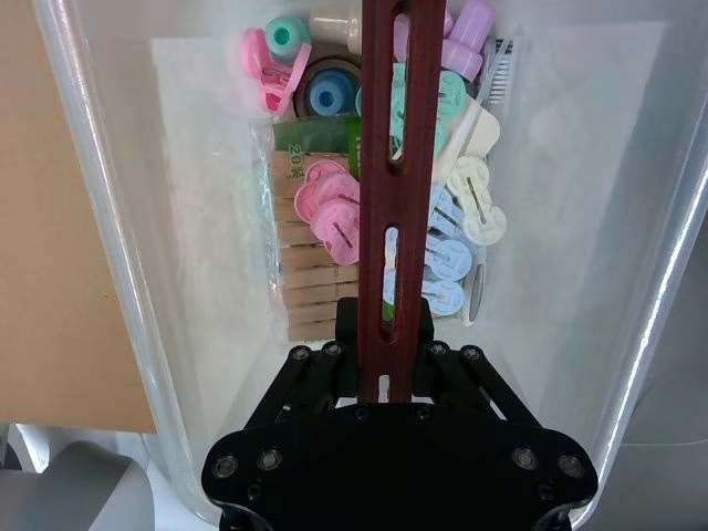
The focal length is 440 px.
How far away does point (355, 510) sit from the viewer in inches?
3.78

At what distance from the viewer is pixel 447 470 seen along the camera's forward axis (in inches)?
4.14

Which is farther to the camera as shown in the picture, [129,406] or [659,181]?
[129,406]

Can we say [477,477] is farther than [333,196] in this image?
No

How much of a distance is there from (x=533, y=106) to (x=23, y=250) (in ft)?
1.388

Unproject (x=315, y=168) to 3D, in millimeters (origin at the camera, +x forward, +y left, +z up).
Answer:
(258, 21, 58)

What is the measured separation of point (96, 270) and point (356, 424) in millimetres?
353

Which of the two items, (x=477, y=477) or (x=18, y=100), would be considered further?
(x=18, y=100)

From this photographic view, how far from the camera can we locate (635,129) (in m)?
0.272

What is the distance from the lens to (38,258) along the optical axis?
380 millimetres

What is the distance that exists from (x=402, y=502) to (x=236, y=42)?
0.248 meters

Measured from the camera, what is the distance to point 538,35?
0.244 m

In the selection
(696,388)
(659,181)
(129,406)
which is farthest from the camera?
(696,388)

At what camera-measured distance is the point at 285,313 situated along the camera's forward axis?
12.33 inches

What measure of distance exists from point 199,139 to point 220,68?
0.047m

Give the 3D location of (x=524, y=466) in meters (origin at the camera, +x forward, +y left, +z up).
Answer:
(0.106, -0.042, -0.049)

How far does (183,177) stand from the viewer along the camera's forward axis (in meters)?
0.290

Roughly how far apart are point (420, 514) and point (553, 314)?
0.280 m

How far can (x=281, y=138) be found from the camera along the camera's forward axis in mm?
258

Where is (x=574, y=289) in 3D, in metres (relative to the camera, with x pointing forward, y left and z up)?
(0.325, -0.168, -0.017)

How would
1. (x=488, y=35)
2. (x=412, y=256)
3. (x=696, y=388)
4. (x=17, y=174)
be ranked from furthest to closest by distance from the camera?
(x=696, y=388), (x=17, y=174), (x=488, y=35), (x=412, y=256)

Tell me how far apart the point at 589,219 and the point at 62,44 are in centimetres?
30.5

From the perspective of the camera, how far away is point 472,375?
0.483 feet
